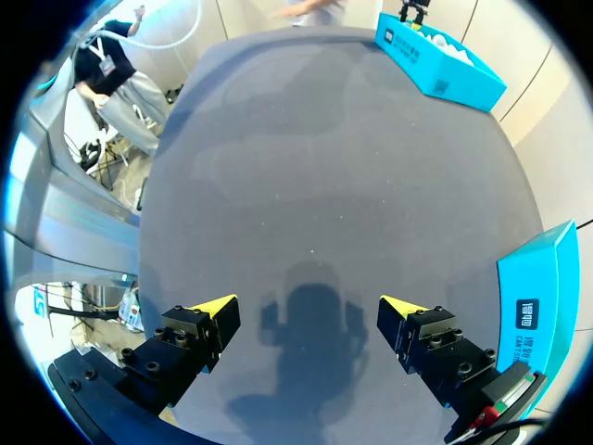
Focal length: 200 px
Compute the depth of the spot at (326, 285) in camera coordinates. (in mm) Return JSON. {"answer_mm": 235}
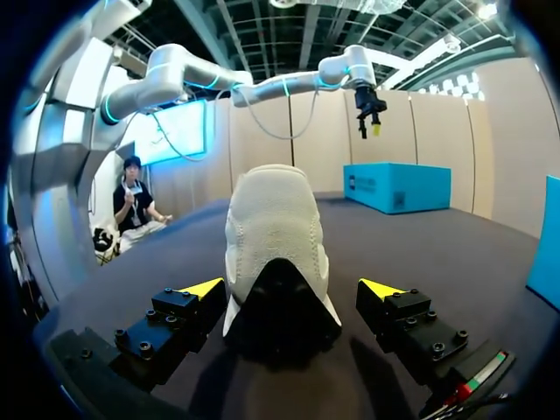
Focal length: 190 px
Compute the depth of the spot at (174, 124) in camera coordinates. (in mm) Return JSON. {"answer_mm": 1619}
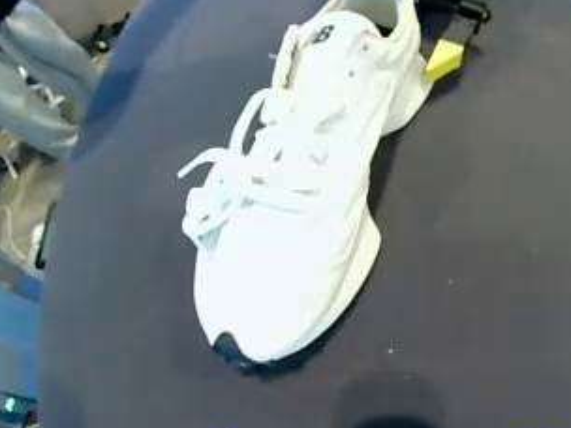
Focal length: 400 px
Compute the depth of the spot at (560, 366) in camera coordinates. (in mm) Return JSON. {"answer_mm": 189}
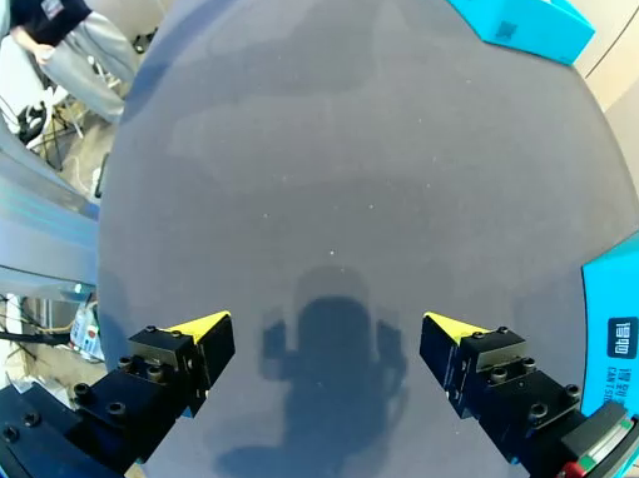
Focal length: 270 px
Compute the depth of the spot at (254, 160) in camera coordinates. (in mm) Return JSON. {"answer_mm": 272}
